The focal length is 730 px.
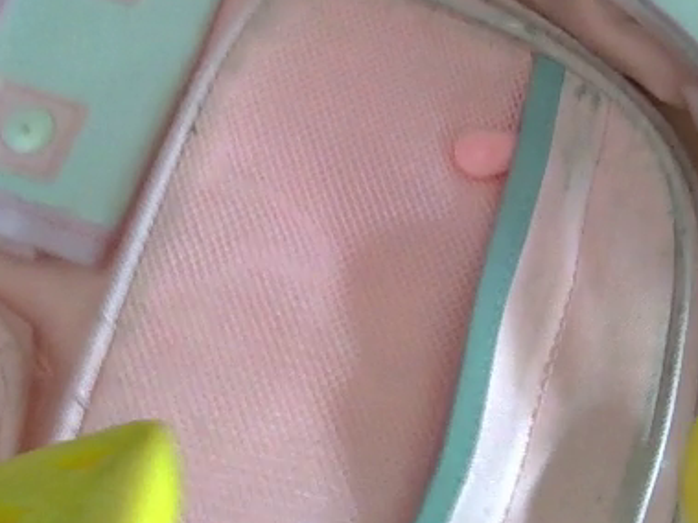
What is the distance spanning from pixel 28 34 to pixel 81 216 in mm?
56

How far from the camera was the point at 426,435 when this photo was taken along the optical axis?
0.198 m

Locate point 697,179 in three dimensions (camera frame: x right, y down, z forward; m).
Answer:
(0.105, -0.024, 0.208)

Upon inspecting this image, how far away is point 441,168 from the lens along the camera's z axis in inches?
8.04

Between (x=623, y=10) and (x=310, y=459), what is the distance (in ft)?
0.549

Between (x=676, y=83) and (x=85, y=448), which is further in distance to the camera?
(x=676, y=83)

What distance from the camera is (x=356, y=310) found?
197 millimetres

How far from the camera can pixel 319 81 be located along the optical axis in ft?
0.685

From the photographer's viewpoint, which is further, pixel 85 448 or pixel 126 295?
pixel 126 295

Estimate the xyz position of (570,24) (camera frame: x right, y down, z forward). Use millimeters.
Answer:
(74, -79, 231)

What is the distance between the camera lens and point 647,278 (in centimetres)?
19.9

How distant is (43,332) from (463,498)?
12.2 centimetres

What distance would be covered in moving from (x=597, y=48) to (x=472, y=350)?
11.0 cm

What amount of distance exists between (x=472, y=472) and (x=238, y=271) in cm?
8.2

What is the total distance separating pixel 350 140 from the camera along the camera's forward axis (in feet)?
0.668

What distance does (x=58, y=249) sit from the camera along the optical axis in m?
0.204

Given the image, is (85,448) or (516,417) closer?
(85,448)

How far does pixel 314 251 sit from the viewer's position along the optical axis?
0.199 m

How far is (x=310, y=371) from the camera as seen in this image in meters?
0.197

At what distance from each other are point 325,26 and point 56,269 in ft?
0.336

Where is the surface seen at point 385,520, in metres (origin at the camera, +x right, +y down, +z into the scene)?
(0.010, 0.068, 0.198)
